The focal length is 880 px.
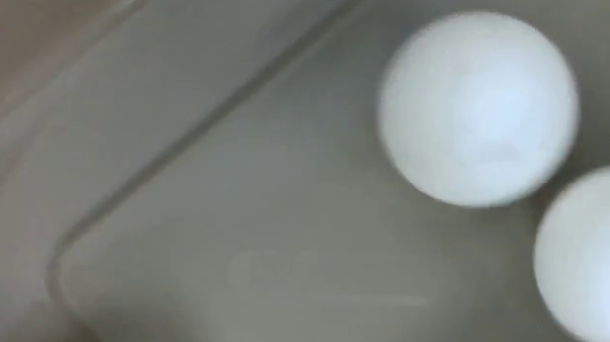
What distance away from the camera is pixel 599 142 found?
0.193 meters

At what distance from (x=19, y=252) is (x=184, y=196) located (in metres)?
0.036

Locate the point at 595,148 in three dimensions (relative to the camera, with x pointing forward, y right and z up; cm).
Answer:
(19.3, 6.5, 0.5)

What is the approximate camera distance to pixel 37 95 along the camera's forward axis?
0.194 metres

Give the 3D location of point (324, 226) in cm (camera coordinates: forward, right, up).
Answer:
(19.0, 0.4, -1.2)

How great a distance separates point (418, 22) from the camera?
196 millimetres

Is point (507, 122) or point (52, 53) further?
point (52, 53)

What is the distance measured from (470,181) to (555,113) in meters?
0.021

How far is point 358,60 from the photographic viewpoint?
7.68 inches

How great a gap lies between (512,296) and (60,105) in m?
0.105

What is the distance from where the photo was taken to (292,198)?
0.625ft

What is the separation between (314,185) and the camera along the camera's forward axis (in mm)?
191

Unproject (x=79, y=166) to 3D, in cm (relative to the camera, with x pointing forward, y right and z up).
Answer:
(19.1, -4.8, 0.1)

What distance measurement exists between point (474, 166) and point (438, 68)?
0.019 metres

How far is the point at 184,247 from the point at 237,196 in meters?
0.015

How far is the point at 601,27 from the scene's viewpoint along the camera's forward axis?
0.197 meters

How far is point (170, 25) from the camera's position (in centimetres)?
19.6

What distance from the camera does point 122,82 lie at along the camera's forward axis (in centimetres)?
19.4

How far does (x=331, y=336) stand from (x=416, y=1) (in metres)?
0.076

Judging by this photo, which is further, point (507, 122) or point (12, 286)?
point (12, 286)

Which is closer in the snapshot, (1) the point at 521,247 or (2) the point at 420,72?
(2) the point at 420,72
